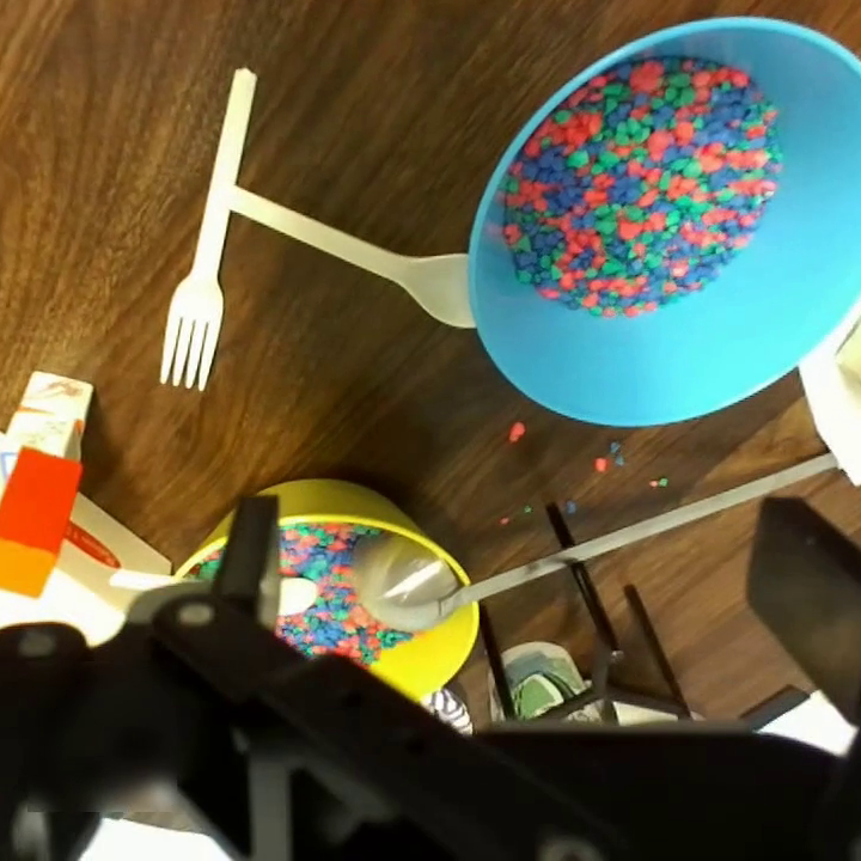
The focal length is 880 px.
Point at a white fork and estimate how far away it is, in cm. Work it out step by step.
Position in the image: (191, 333)
Edge pixels: (181, 384), (244, 69)
Apparent size = √((244 − 181)² + (384 − 69)²) = 321 px
True size ≈ 15.5 cm
Depth = focal length × true size ÷ apparent size = 880 × 15.5 ÷ 321 = 42.5 cm
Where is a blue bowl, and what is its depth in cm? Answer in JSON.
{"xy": [627, 372], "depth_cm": 41.8}
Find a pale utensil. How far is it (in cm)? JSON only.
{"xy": [431, 276], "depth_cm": 41.8}
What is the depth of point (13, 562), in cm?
36.2
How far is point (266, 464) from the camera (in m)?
0.49
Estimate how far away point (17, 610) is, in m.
0.50
